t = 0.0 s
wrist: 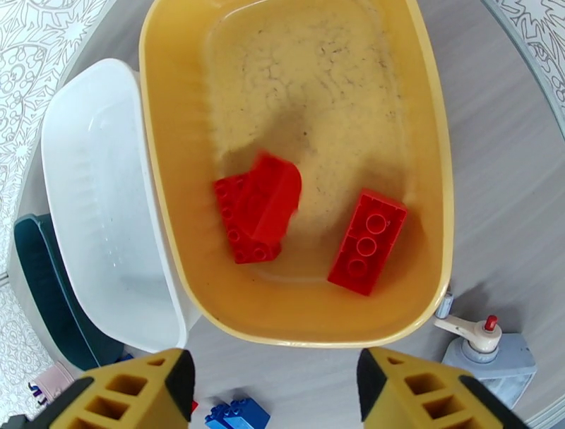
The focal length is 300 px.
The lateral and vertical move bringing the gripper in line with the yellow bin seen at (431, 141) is 3 in right and 2 in up.
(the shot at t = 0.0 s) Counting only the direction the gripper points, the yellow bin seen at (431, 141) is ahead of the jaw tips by 3 in.
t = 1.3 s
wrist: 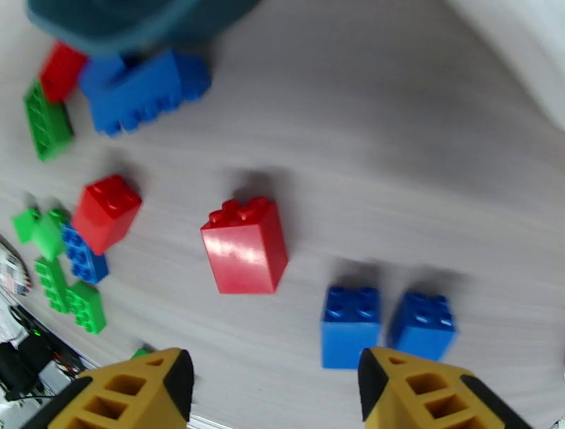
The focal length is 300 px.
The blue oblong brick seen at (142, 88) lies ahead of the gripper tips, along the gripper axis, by 3 in.
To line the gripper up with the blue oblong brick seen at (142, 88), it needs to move 3 in left.
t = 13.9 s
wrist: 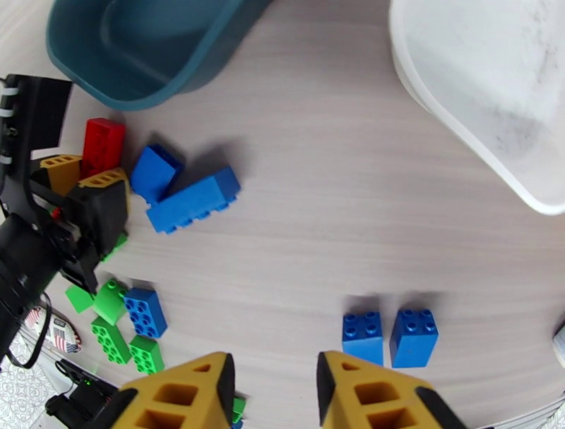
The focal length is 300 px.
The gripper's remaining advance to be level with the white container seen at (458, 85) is 5 in.
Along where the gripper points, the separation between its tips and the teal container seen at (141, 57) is 6 in.
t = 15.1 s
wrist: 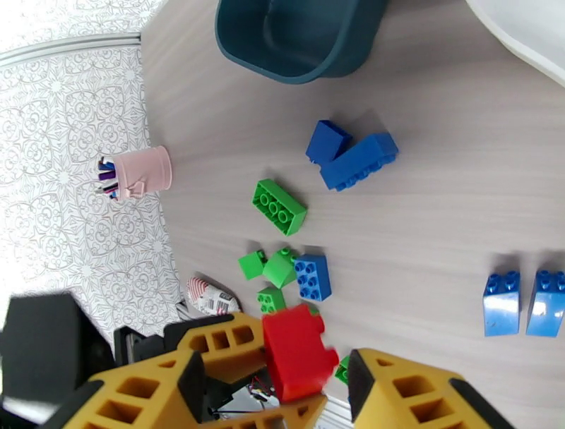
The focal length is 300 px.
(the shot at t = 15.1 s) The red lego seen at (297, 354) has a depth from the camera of 4 in.
